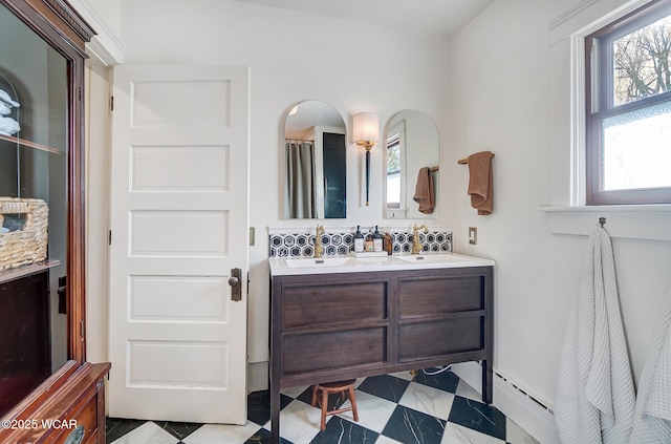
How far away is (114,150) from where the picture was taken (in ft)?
5.59

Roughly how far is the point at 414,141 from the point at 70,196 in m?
2.07

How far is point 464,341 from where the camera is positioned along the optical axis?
6.18 feet

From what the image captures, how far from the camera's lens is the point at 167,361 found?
1727 millimetres

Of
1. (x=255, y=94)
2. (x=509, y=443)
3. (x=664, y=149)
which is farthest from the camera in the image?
(x=255, y=94)

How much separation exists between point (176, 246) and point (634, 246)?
7.20 feet

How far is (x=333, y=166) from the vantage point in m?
2.18

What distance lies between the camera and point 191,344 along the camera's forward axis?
1.73 metres

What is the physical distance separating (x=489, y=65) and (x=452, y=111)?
1.40 feet

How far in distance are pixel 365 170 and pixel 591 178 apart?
130 cm

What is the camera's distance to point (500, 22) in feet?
6.27

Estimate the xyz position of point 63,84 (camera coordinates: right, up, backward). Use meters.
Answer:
(-0.86, 0.44, -0.96)

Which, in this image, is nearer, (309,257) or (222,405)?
(222,405)

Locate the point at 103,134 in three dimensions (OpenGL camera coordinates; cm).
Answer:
(-137, 51, -178)

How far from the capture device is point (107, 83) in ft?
5.88

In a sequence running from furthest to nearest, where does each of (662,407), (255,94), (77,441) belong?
(255,94) → (662,407) → (77,441)

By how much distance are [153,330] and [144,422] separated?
1.73 feet

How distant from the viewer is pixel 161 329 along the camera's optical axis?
1717mm

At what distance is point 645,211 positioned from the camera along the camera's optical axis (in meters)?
1.16

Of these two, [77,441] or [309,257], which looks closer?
[77,441]

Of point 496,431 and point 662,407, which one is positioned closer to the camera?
point 662,407

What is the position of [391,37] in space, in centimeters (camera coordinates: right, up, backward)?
(43, 140, -228)

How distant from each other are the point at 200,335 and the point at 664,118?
240cm
